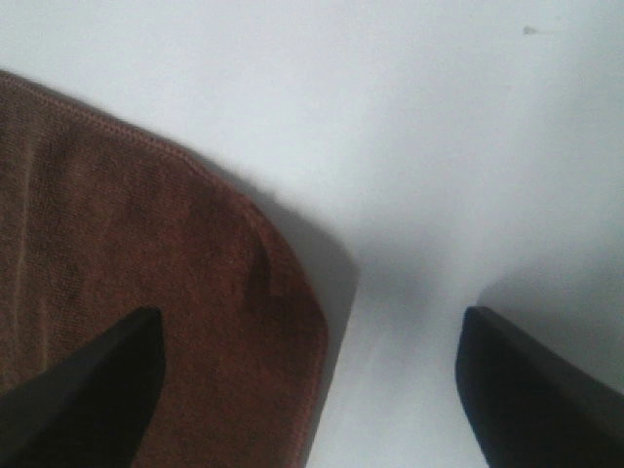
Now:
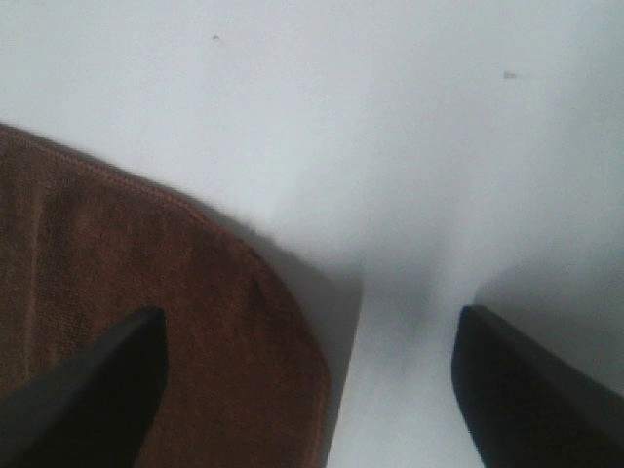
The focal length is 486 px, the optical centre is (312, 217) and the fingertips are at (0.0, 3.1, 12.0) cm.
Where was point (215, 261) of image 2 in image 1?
[215, 216]
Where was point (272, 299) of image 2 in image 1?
[272, 254]
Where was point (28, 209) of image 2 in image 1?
[20, 156]
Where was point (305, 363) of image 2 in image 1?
[303, 318]
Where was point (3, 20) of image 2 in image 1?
out of view
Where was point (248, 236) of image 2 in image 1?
[249, 190]
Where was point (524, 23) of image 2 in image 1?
out of view
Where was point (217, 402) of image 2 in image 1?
[212, 359]
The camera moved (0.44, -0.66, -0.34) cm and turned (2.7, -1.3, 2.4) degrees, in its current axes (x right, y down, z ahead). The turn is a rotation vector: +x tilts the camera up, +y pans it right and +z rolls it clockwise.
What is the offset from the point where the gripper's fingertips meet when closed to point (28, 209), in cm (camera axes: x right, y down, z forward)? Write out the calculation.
Match in image 1: (20, 156)
Lens distortion: small
With the camera's turn undone = (20, 156) rotated by (-2.7, 1.3, -2.4) degrees = (34, 192)
Shift in y = 192 - 209 = -17 px
Pixels from centre = 192 - 217 = -25 px
Depth = (focal length * move down - pixels from centre * move ahead) / shift = (486 * (-0.66) - (-25) * (-0.34)) / (-17) = (-320.76 - 8.5) / (-17) = -329.26 / (-17) = 19.4 cm
Right of the camera = (x - centre x) * depth / focal length = (28 - 312) * 19.4 / 486 = -11.3 cm
Down from the camera = (y - centre y) * depth / focal length = (209 - 217) * 19.4 / 486 = -0.3 cm
Offset = (right, down, depth) - fingertips = (-11.3, -0.3, 19.4) - (0.0, 3.1, 12.0) = (-11.3, -3.4, 7.4) cm
Is that point where the fingertips would close? no
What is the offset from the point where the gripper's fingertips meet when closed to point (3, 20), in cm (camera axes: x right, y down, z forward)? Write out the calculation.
Match in image 1: out of view, so can't triangulate
Estimated depth: about 19.9 cm
Right of the camera: about -12.5 cm
Down from the camera: about -7.9 cm
Offset = (right, down, depth) - fingertips = (-12.5, -7.9, 19.9) - (0.0, 3.1, 12.0) = (-12.5, -11.0, 7.9) cm
Is that point where the fingertips would close? no
